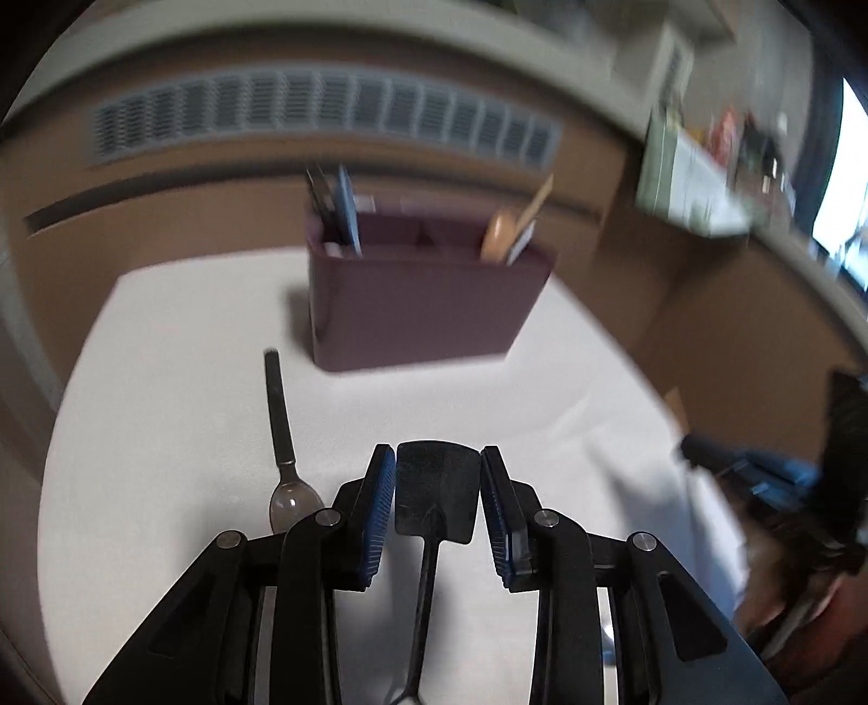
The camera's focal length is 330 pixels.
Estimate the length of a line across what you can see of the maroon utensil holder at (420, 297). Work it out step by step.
True size ≈ 12.2 cm
Opposite edges: (425, 215), (437, 360)
Apparent size = √((437 − 425)² + (360 − 215)²) = 145 px
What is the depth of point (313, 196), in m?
0.194
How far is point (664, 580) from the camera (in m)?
0.049
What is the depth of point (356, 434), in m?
0.217
